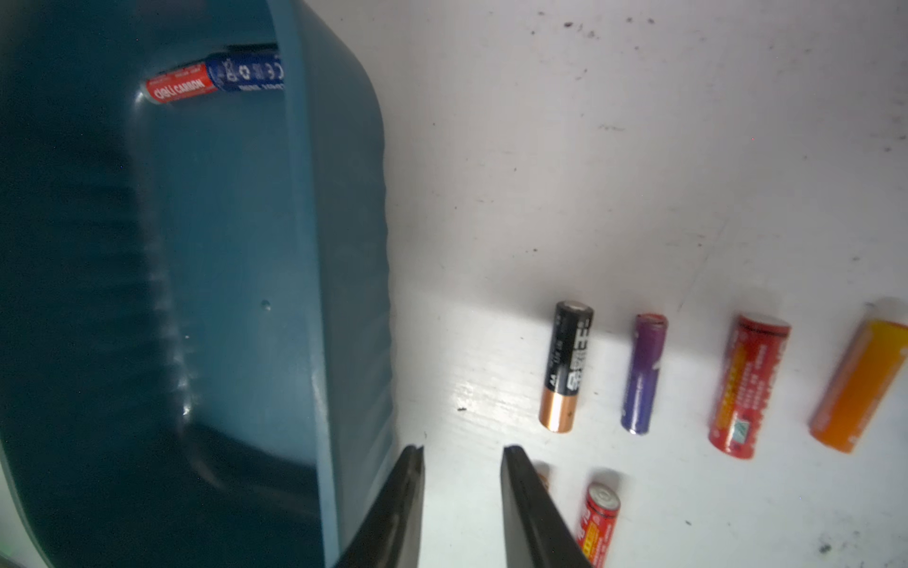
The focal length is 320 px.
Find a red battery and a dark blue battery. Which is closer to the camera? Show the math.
Red battery: at (761, 332), depth ~ 10.3 cm
Dark blue battery: at (244, 69), depth ~ 13.2 cm
Depths: 10.3 < 13.2
Closer: red battery
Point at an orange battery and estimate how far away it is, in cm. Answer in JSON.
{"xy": [830, 427], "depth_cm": 10.7}
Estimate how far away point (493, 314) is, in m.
0.14
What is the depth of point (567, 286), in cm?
12.5
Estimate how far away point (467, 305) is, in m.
0.14
